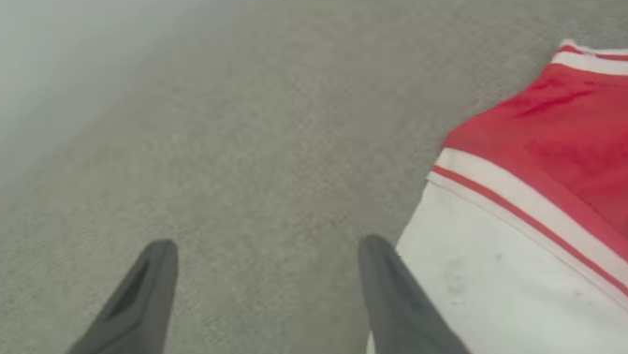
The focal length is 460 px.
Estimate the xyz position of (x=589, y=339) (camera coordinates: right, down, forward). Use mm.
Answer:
(111, 65, 182)

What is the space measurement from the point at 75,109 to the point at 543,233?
1.435 ft

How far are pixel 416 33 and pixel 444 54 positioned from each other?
27 millimetres

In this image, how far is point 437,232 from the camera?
22.6 cm

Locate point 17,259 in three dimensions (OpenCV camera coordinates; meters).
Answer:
(-0.186, 0.051, 0.270)

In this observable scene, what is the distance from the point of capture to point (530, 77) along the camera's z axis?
0.268 m

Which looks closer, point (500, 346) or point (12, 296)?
point (500, 346)

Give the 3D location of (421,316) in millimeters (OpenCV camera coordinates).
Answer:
(19, 25, 80)

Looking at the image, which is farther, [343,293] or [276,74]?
[276,74]

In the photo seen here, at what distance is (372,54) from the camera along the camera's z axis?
11.86 inches

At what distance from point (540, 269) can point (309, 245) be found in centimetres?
10.7

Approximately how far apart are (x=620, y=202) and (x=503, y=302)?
0.068m

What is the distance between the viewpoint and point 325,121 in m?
0.278

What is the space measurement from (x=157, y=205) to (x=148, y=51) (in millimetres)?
246

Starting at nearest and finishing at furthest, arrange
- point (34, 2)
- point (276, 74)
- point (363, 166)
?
1. point (363, 166)
2. point (276, 74)
3. point (34, 2)

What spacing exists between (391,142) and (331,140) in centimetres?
3.4

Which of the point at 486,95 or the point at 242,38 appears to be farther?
the point at 242,38

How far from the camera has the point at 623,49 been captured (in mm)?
265

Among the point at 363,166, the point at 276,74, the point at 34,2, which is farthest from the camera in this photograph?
the point at 34,2

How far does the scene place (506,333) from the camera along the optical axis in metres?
0.196

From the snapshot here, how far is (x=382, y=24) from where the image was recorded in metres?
0.315

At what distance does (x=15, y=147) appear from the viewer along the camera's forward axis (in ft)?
1.481

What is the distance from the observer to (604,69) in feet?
0.843
